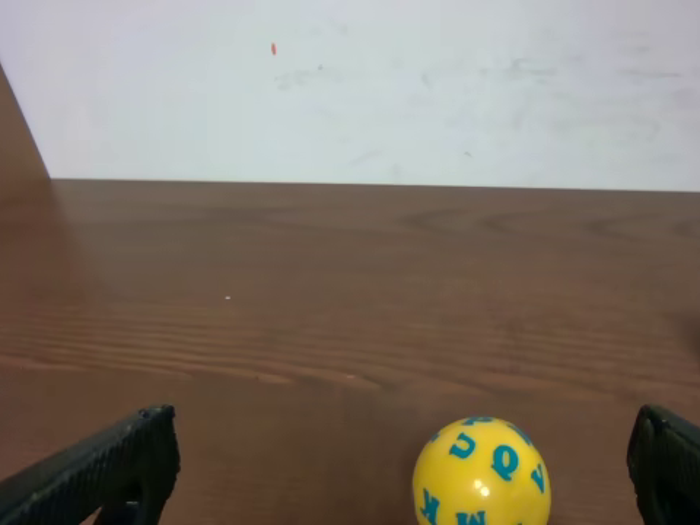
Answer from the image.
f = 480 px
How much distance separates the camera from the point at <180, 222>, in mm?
I'd estimate 565 millimeters.

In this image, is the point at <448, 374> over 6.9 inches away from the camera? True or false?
True

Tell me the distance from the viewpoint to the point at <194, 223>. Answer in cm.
It's about 55.9 centimeters away.

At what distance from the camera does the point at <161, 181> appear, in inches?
The depth is 26.5 inches.

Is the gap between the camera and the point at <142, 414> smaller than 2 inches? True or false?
False

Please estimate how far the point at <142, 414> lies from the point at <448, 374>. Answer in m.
Just about 0.269 meters.

